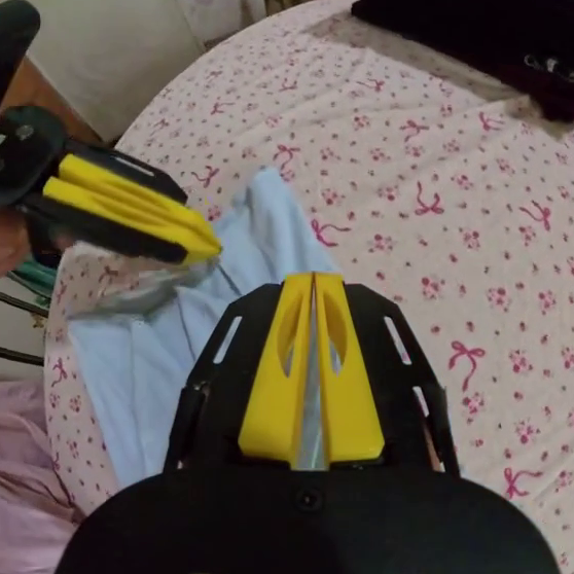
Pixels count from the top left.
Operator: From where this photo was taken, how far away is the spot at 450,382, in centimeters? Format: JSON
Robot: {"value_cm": 16.2}
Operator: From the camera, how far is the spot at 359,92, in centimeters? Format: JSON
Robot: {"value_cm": 26.8}
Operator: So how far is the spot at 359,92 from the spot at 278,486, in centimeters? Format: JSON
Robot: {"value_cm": 34.5}
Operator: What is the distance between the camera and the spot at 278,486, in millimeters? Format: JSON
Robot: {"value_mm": 48}
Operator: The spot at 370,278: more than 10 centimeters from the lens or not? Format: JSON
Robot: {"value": true}
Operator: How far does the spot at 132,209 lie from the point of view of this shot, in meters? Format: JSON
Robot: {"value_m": 0.132}
